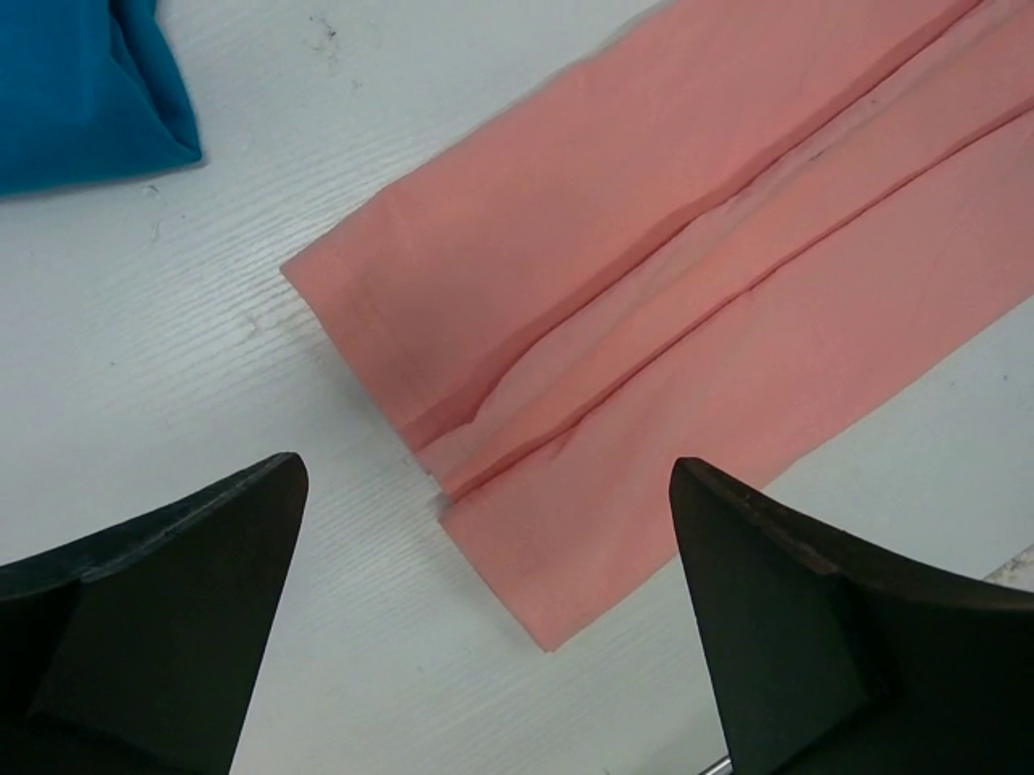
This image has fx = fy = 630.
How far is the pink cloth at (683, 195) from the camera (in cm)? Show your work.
Real size ≈ 22.6 cm
Endpoints: (584, 61), (852, 421)
Apparent size = √((852 − 584)² + (421 − 61)²) = 449 px
Depth = focal length × real size / apparent size = 630 × 22.6 / 449 = 31.7 cm
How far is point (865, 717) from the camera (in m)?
0.070
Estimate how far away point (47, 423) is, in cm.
25.8
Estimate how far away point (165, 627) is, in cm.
9.1
